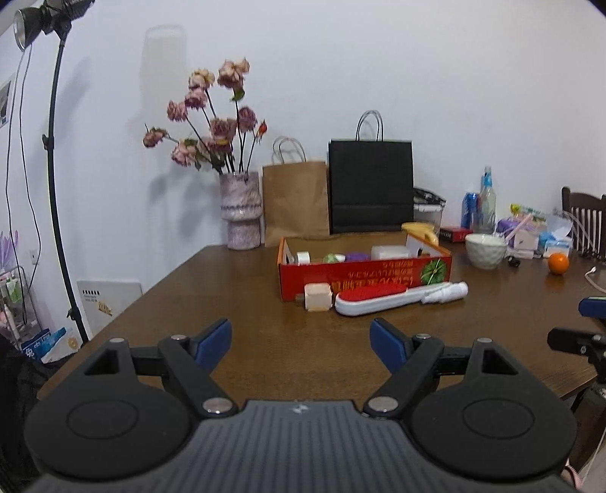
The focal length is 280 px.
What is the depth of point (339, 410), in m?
0.058
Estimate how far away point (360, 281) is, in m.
0.487
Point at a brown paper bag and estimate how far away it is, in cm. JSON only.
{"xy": [295, 190], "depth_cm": 86.5}
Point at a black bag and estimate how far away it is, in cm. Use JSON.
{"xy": [369, 175], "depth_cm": 79.9}
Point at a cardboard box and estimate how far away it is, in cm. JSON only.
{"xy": [430, 267], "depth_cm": 48.7}
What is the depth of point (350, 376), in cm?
30.0
